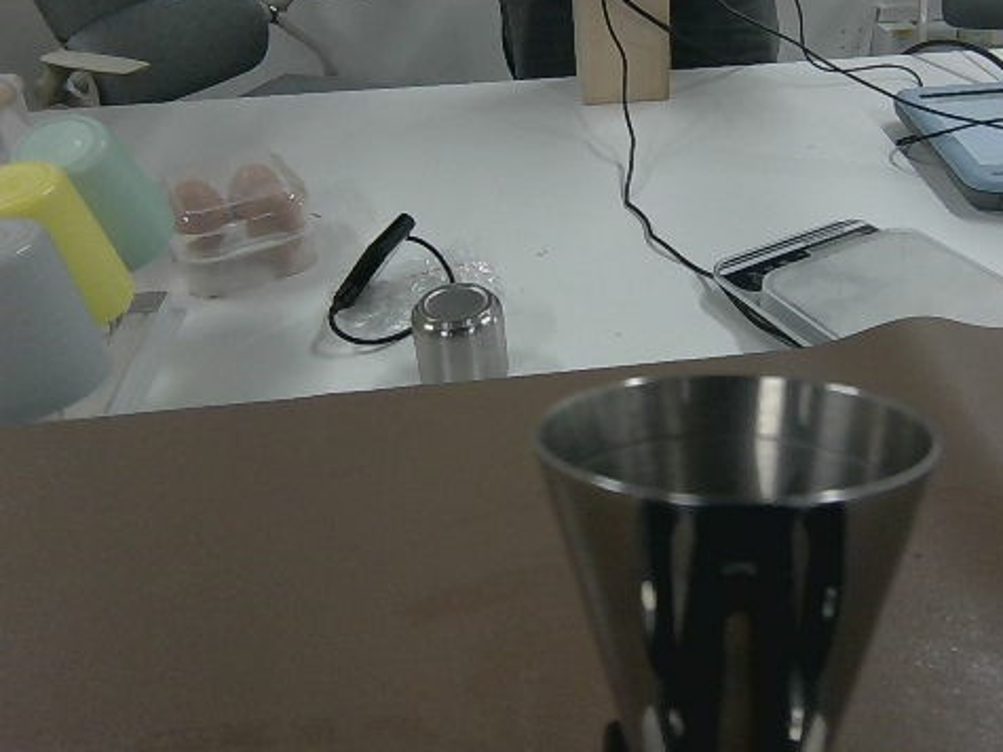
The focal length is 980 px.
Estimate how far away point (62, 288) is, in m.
0.482
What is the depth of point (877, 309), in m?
0.631
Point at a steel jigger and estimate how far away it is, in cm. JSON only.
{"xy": [737, 543], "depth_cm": 18.0}
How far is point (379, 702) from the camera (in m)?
0.315
